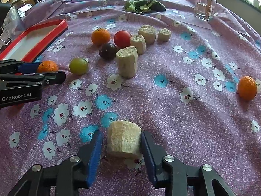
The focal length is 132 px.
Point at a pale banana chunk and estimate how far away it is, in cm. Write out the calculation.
Position in the image: (124, 139)
Opposite edges: (123, 158), (124, 120)
Size in the image = sqrt((124 - 123)^2 + (158 - 120)^2) = 38 px
True size ≈ 3.4 cm
Distance from the camera = focal length * true size / size in the image = 132 * 3.4 / 38 = 11.8 cm
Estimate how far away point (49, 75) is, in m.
0.16
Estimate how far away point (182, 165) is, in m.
0.07
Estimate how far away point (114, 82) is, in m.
0.17
